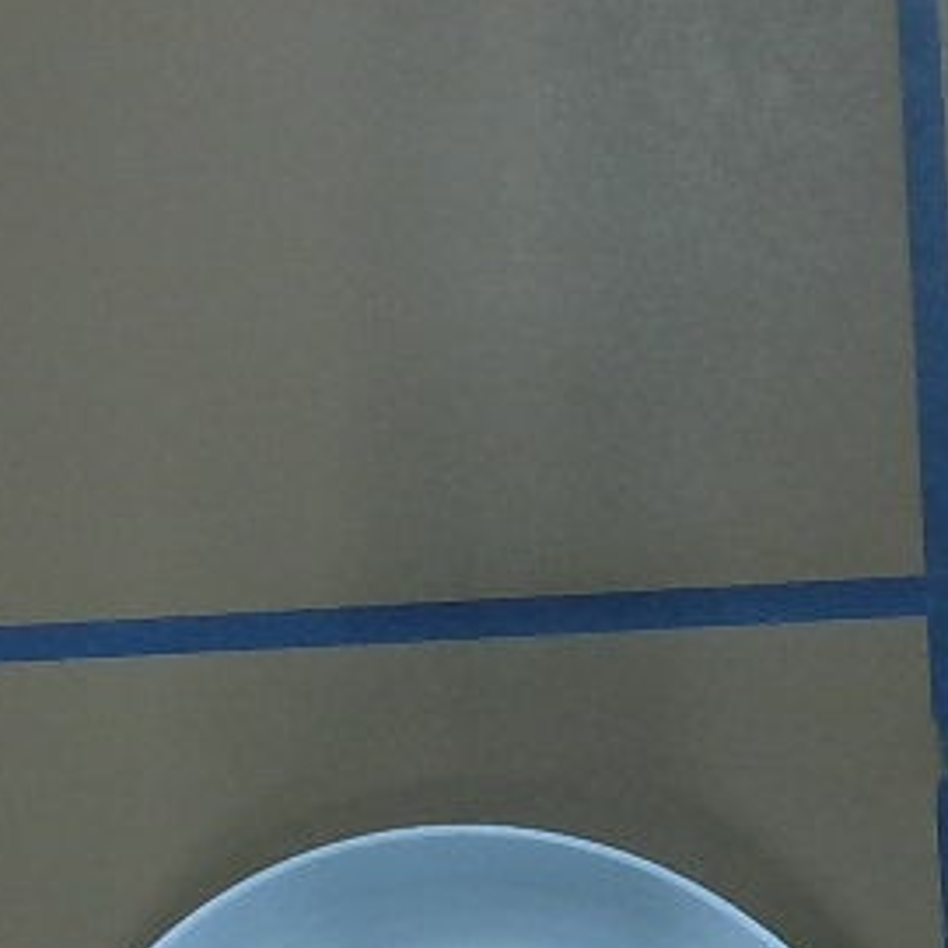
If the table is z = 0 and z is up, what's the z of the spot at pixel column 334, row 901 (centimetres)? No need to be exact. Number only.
2
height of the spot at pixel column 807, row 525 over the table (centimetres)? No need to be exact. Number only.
0
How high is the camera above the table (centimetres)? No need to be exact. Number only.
41
